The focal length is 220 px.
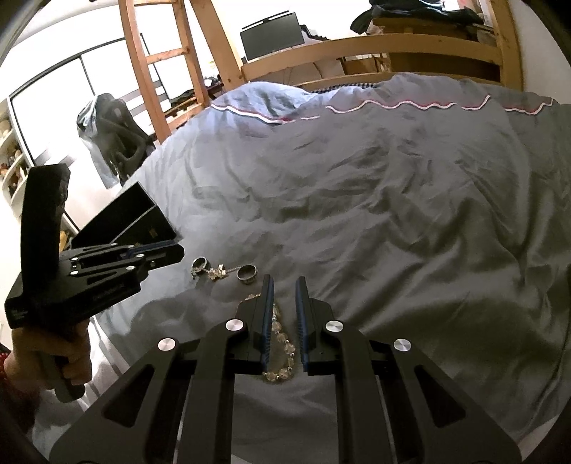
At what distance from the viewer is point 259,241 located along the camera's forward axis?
0.223m

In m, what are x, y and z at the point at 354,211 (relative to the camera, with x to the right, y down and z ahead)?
(0.066, -0.018, 0.203)

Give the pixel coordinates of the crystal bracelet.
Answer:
[282,339]

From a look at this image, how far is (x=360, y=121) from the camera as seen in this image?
0.315 metres

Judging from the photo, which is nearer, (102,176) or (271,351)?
(271,351)

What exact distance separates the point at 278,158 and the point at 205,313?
0.239 meters

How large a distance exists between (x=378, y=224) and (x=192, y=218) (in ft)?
0.816

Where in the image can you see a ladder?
(160,53)

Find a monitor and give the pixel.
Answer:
(273, 33)

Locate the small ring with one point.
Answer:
[199,263]

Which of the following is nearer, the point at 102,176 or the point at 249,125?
the point at 249,125

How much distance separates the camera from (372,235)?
175 millimetres

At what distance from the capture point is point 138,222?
246 millimetres

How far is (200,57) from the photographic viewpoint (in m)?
1.645

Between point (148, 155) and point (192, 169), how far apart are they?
115.7cm

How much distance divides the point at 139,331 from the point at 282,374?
0.162 meters

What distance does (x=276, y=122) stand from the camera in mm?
449

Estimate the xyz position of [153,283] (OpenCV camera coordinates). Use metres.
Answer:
(-0.161, 0.064, 0.229)

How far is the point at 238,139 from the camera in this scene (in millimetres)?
415

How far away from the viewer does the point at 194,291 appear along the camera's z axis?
206mm

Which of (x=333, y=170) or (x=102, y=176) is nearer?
(x=333, y=170)
